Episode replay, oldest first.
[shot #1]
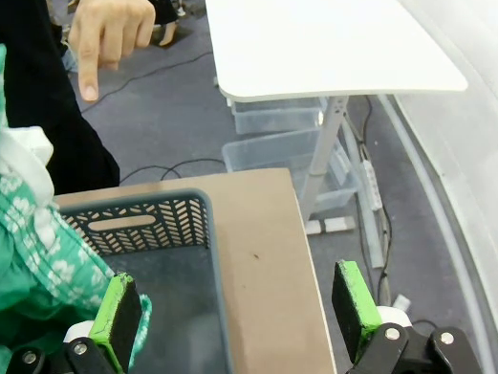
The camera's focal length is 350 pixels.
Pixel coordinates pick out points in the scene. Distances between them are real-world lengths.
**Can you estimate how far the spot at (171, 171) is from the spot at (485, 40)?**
1.52 m

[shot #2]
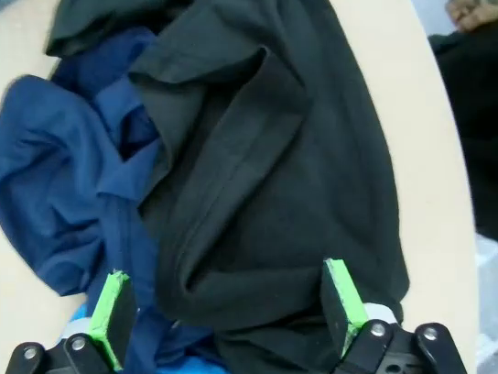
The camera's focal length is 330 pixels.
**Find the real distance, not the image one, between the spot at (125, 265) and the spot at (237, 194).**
0.08 m

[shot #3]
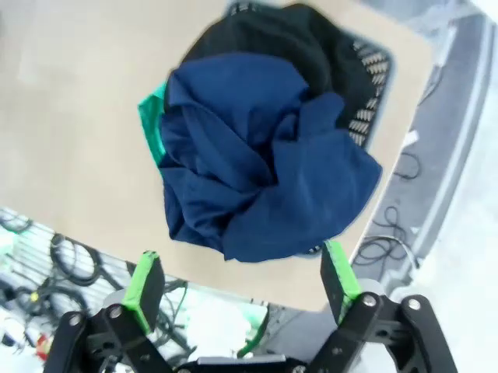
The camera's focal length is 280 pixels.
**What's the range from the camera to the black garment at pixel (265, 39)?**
0.23 m

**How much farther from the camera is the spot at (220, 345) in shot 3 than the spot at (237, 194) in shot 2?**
0.60 m

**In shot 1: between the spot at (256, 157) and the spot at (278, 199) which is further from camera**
the spot at (256, 157)

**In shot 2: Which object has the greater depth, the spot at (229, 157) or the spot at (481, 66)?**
the spot at (481, 66)

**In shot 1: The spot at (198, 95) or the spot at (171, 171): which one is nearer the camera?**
the spot at (171, 171)

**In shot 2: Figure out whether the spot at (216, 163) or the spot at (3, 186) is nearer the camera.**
the spot at (216, 163)

